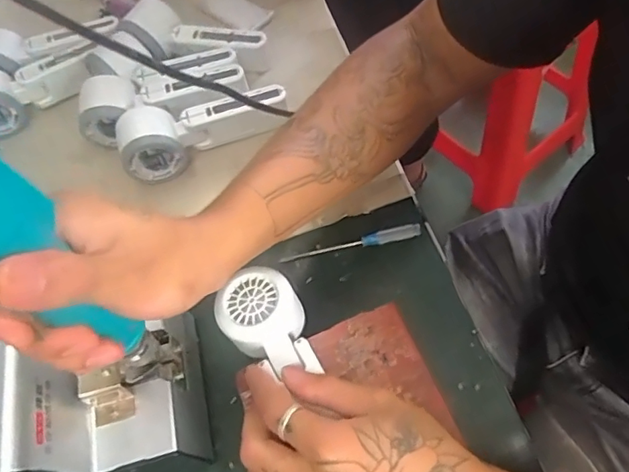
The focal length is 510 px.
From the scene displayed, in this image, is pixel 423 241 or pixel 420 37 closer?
pixel 420 37

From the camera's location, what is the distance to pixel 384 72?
0.379 metres

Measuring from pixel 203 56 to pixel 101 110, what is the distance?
4.61 inches

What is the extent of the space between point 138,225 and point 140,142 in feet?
0.800

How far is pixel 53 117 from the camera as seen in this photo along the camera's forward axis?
59.0cm

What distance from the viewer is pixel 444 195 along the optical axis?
1.259m

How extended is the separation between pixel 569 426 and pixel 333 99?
414 millimetres

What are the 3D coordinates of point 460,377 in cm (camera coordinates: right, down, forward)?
(11.4, 11.0, 38.8)

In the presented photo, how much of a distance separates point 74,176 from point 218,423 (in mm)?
304

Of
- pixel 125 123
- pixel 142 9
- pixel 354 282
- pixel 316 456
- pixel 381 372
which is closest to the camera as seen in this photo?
pixel 316 456

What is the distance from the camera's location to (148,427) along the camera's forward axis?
1.088 feet

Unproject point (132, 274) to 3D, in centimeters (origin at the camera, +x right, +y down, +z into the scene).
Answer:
(-8.4, 1.8, 24.5)

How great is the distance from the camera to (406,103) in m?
0.387

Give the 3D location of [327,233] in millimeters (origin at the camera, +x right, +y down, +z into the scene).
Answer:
(13, -2, 463)

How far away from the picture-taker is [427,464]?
27.9 centimetres

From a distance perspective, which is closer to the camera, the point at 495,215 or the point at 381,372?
the point at 381,372

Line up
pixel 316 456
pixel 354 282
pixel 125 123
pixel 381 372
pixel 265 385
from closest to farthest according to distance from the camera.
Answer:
1. pixel 316 456
2. pixel 265 385
3. pixel 381 372
4. pixel 354 282
5. pixel 125 123

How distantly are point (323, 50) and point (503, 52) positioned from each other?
26.0 cm

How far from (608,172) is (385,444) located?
0.298 meters

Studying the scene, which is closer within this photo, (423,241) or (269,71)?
(423,241)

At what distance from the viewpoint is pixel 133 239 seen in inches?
10.13

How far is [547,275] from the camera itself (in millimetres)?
527

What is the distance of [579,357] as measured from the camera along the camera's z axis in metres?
0.493
